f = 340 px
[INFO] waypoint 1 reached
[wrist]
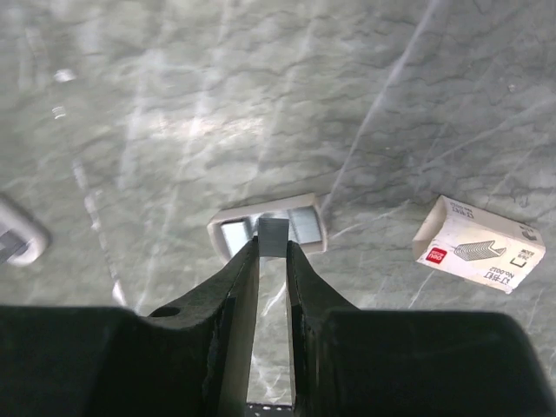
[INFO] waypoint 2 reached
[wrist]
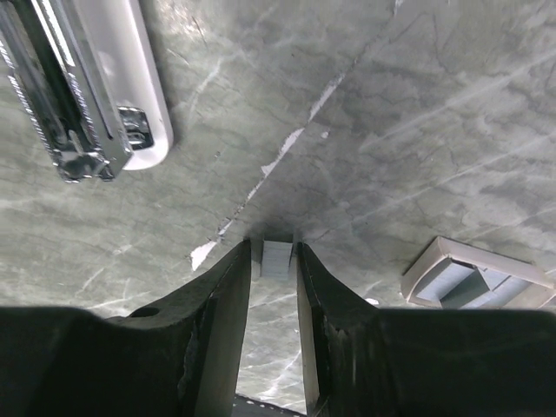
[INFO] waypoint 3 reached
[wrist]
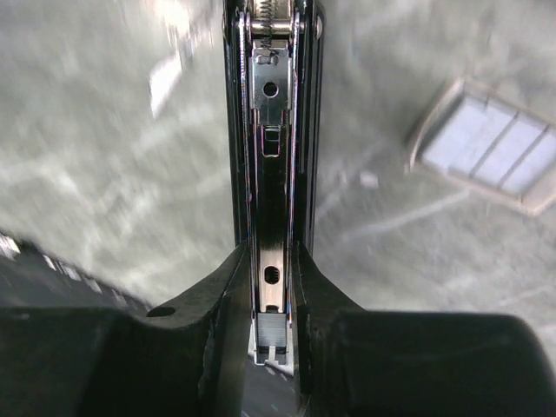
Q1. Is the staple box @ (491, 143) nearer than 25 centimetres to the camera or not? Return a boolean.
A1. True

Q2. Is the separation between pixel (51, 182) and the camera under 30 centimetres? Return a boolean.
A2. True

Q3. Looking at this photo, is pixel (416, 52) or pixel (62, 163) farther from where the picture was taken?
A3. pixel (62, 163)

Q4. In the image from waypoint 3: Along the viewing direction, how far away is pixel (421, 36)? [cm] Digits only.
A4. 11

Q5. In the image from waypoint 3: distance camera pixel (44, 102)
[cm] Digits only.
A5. 13

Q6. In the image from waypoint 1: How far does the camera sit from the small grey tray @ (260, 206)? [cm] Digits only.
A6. 18

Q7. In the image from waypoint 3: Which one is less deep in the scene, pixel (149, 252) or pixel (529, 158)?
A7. pixel (529, 158)

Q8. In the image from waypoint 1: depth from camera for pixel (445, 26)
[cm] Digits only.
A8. 14

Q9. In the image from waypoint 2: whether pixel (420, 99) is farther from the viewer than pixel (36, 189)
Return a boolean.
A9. False

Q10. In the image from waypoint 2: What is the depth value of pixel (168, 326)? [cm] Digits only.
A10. 5

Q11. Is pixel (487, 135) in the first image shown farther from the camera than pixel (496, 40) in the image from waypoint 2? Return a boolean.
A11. True

